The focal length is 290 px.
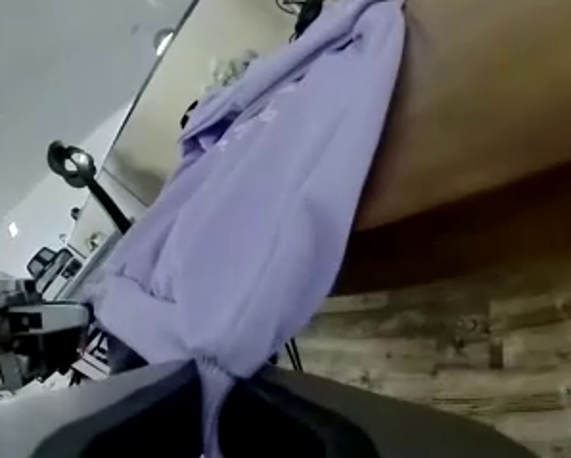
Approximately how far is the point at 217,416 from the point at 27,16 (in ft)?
14.103

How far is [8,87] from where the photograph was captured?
2.366 m

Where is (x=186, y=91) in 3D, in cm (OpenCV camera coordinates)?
(-26.9, -39.8, 73.9)

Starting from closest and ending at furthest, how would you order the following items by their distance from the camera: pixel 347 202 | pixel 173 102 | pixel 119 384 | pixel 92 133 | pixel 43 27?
1. pixel 119 384
2. pixel 347 202
3. pixel 173 102
4. pixel 43 27
5. pixel 92 133

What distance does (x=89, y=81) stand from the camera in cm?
353.7

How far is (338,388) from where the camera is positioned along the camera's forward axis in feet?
0.273

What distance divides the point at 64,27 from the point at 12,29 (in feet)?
2.521

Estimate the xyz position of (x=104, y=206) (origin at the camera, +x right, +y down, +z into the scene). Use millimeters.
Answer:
(-587, -74, 818)

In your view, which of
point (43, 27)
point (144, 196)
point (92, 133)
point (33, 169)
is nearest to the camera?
point (144, 196)

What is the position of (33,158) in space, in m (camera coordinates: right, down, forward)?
(-3.820, -1.106, 3.295)

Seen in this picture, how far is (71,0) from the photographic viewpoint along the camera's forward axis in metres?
2.405

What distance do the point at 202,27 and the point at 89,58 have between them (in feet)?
14.258

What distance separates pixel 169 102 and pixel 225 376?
2.904 ft

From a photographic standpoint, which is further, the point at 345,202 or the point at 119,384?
the point at 345,202

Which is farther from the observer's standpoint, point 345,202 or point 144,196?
point 144,196

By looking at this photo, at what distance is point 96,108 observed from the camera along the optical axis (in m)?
3.961

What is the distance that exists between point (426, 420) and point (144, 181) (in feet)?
4.155

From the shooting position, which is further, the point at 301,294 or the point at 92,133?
the point at 92,133

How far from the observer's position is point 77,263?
4.767 feet

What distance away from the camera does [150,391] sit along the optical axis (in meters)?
0.072

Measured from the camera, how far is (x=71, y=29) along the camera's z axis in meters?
2.709

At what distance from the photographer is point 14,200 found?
331.1 centimetres

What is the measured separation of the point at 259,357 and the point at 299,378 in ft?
0.049
